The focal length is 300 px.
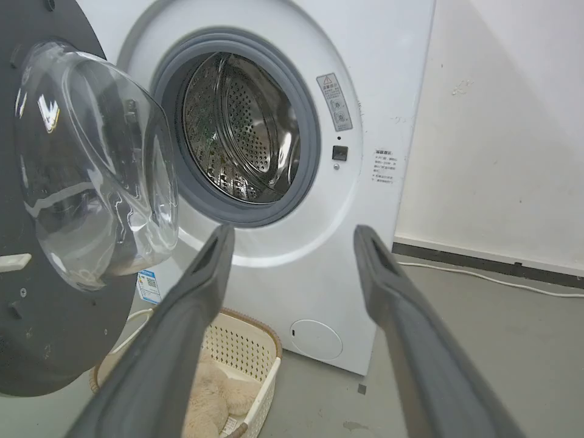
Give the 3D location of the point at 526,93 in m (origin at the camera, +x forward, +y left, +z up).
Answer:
(0.752, -0.600, 0.322)

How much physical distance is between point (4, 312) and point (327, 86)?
42.2 cm

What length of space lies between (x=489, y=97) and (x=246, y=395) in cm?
92.1

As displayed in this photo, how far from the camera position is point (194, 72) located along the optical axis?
54.8 cm

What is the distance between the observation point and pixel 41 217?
0.250 metres

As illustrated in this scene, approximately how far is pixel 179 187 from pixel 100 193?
304 mm

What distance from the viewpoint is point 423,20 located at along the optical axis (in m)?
0.337

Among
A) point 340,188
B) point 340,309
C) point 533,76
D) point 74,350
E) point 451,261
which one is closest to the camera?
point 74,350

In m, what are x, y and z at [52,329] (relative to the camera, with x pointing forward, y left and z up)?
(0.253, 0.211, -0.097)

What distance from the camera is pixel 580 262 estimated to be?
0.870 meters

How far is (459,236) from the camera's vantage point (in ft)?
3.168

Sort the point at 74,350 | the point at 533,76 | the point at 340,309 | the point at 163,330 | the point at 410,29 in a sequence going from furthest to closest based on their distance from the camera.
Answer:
the point at 533,76, the point at 340,309, the point at 410,29, the point at 74,350, the point at 163,330

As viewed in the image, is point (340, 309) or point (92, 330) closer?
point (92, 330)

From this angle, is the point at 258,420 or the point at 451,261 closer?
the point at 258,420

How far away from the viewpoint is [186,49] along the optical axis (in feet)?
1.558

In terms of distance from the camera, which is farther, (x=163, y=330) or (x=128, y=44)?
(x=128, y=44)

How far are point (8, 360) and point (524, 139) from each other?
1071mm

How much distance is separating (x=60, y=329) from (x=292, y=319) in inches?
16.80

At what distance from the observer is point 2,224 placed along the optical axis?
0.208 meters

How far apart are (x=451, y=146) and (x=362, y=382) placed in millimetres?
680

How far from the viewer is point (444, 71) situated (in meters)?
0.796

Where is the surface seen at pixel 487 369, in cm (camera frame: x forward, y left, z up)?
(65.6, -43.2, -33.3)

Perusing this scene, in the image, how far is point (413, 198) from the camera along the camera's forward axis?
38.20 inches
